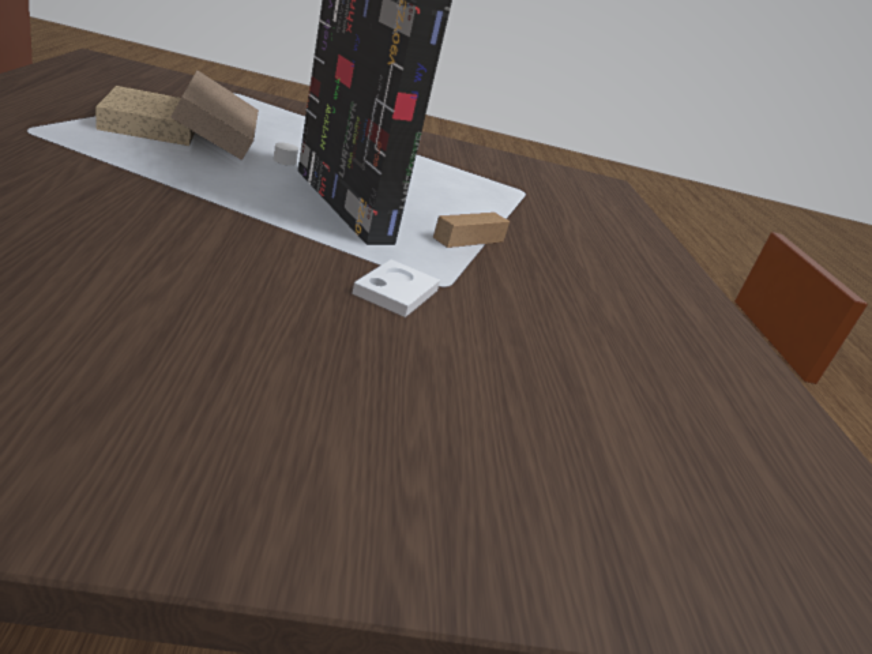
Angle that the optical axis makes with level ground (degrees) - 29 degrees
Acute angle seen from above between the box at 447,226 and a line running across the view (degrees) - 40 degrees
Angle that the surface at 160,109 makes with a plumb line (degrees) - 90 degrees
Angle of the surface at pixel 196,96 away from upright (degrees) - 67 degrees
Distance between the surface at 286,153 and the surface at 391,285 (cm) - 28 cm
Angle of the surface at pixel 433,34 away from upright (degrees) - 0 degrees
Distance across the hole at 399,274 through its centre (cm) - 2 cm
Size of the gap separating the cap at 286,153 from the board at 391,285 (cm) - 24 cm
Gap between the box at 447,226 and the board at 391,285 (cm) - 9 cm
